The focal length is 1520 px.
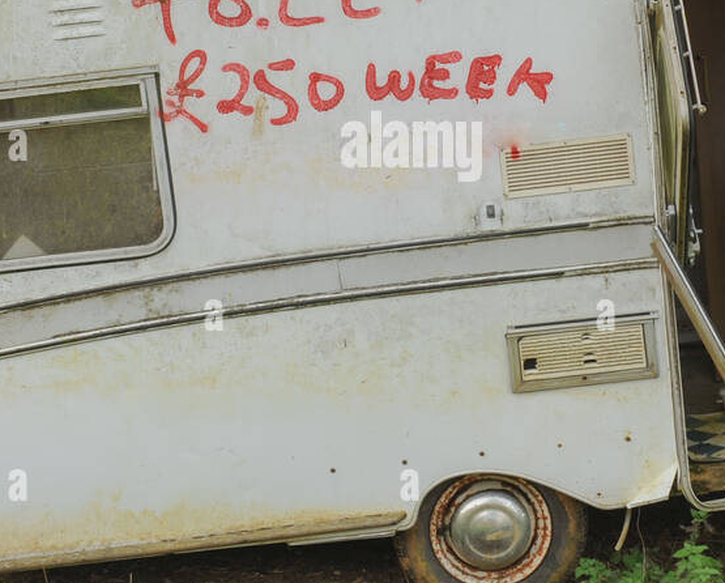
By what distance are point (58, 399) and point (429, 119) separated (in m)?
1.85

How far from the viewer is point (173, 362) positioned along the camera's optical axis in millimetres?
6079

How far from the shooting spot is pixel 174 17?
5.93 metres

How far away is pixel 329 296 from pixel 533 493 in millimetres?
1157

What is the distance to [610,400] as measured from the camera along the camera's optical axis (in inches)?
235

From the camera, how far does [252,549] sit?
6.95m

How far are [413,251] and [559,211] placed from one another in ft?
1.94

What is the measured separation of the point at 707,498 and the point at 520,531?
79 cm

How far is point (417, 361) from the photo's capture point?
6.00m

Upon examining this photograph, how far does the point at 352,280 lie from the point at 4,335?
55.4 inches

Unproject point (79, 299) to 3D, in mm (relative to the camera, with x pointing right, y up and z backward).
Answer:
(-1122, -31, -6093)

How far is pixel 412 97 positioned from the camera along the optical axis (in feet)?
19.4

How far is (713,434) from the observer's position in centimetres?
688

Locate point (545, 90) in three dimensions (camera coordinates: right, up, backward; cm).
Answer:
(71, 78, -585)

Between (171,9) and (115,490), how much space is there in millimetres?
1929

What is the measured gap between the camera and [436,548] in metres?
6.27

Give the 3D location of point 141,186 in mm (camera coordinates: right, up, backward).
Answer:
(-870, 417, -6033)

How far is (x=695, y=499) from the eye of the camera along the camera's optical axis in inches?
236
